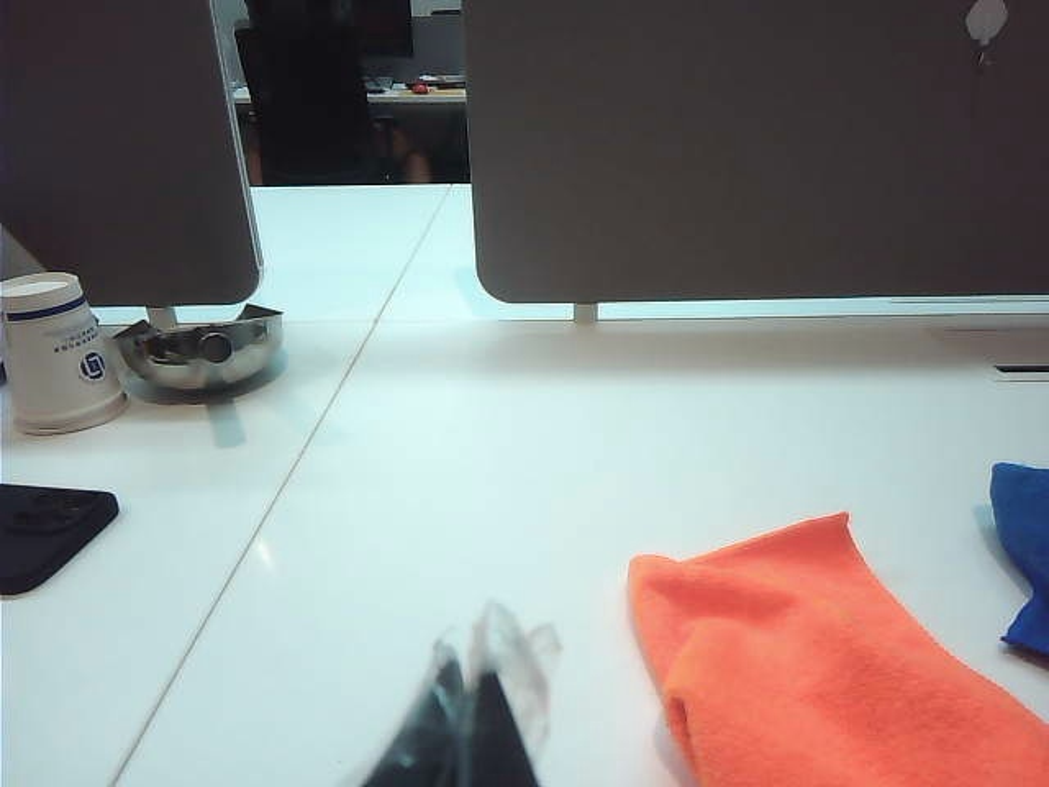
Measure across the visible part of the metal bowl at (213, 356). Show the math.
Actual span: about 5.0 cm
Edges: (197, 325), (207, 389)
Span in the image = sqrt((207 - 197)^2 + (389 - 325)^2) = 65 px
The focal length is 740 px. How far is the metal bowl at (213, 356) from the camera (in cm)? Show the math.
Distance from the camera = focal length * actual span / span in the image = 740 * 5.0 / 65 = 56.9 cm
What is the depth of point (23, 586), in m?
0.37
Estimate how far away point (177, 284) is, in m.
0.69
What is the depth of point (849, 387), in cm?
57.0
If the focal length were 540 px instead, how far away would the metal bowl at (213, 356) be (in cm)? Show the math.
Distance from the camera = focal length * actual span / span in the image = 540 * 5.0 / 65 = 41.5 cm
